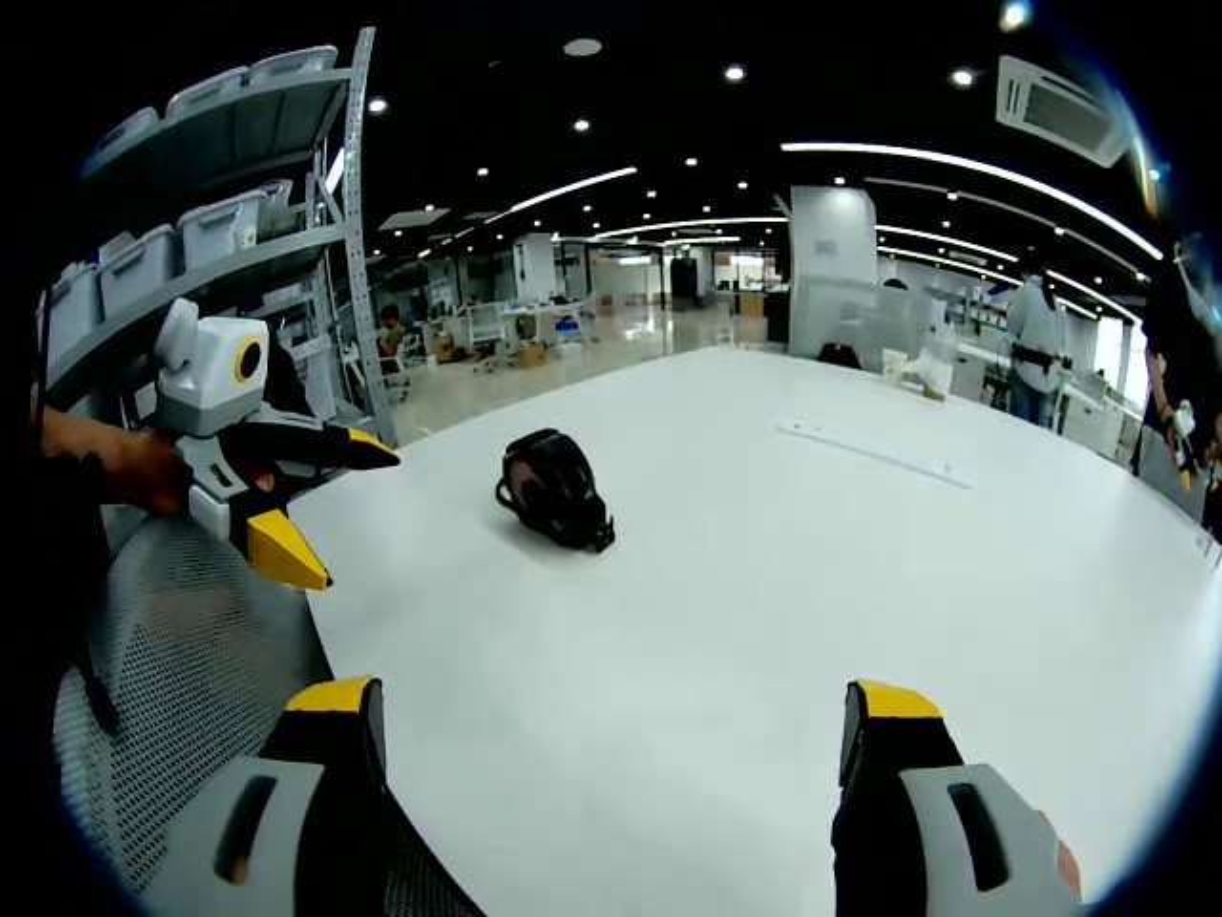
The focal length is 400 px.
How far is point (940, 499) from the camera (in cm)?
34.4
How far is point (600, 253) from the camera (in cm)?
491.0
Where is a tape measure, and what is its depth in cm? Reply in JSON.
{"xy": [552, 488], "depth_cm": 31.1}
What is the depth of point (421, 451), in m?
0.552
